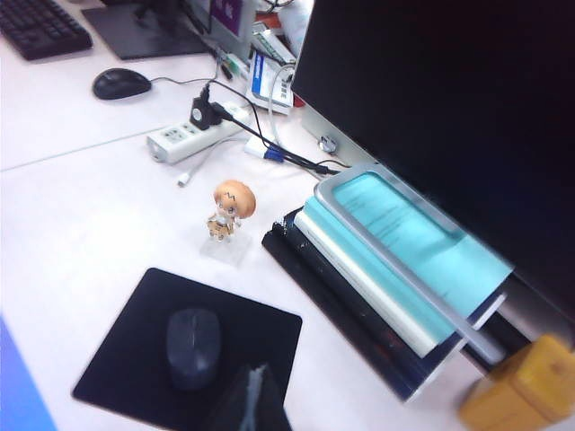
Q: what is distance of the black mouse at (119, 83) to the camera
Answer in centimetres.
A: ~78.2 cm
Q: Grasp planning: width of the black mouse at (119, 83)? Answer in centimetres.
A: ~5.6 cm
